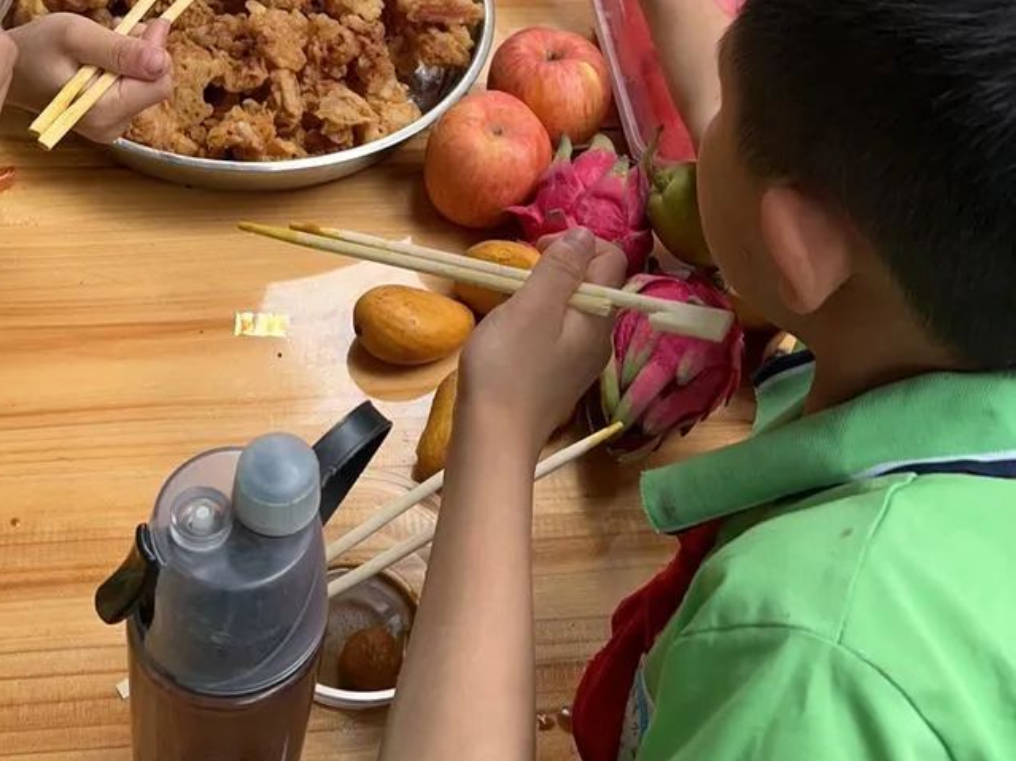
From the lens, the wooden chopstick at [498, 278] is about 92.2 centimeters away.
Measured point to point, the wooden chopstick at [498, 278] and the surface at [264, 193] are 17.3 centimeters apart.
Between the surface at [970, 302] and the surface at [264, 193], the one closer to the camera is the surface at [970, 302].
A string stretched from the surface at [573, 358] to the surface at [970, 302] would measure 21.5 centimeters.
